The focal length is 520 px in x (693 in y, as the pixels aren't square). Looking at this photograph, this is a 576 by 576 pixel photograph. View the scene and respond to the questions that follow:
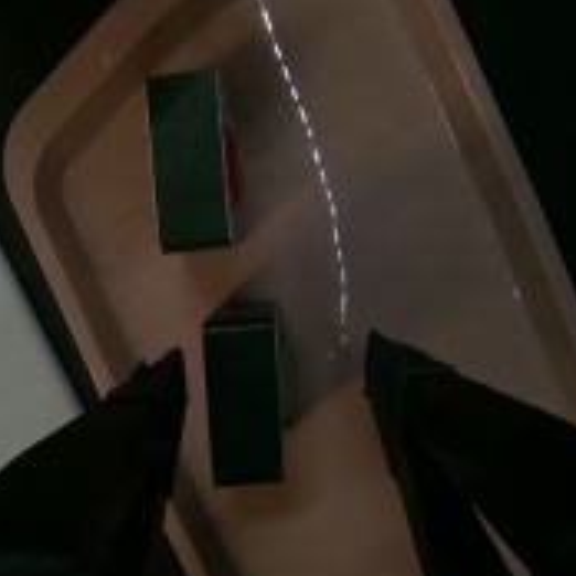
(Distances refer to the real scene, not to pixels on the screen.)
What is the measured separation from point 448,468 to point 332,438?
8.6 centimetres

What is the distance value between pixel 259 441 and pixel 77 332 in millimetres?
70

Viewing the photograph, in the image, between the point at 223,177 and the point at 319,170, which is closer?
the point at 223,177

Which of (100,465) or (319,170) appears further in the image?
(319,170)

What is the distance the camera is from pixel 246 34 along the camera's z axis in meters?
0.18

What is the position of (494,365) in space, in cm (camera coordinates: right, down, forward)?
(7.2, 2.1, 18.6)

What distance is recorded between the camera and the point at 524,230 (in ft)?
0.58

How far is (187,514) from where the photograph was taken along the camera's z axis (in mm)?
179

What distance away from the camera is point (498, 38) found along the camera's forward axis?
183 mm

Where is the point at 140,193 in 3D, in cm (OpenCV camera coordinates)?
(-5.2, -2.5, 17.8)

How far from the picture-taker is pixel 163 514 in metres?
0.12

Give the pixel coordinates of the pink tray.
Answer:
(455, 183)

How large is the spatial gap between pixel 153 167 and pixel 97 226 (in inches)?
1.88

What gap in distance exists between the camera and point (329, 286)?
183 millimetres

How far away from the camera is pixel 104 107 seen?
174 millimetres

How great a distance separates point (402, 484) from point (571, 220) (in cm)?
10.8

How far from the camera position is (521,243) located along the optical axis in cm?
18.0
